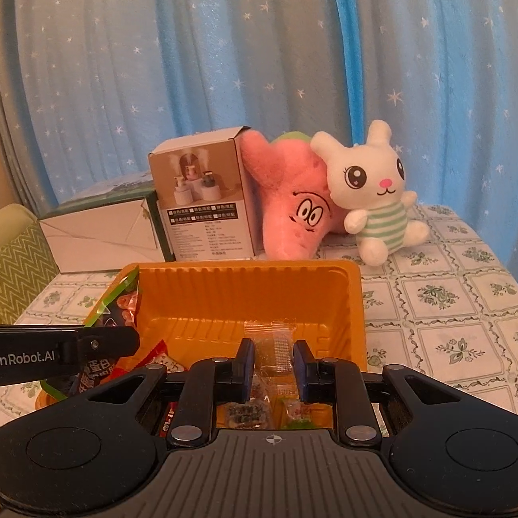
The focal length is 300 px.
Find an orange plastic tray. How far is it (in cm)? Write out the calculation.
Location: (193, 306)
Edge pixels: (236, 261), (236, 350)
Span in pixels = 350 - 261 = 89 px
True span ≈ 9.4 cm
Distance = focal length * true span / span in pixels = 300 * 9.4 / 89 = 31.7 cm
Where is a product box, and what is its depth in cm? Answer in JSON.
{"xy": [204, 187], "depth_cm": 40.3}
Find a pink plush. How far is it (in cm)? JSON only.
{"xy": [290, 175], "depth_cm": 40.2}
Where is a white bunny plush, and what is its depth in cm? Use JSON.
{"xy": [365, 177], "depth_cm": 34.8}
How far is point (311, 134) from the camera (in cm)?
52.6
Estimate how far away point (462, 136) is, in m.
0.481
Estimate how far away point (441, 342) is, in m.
0.272
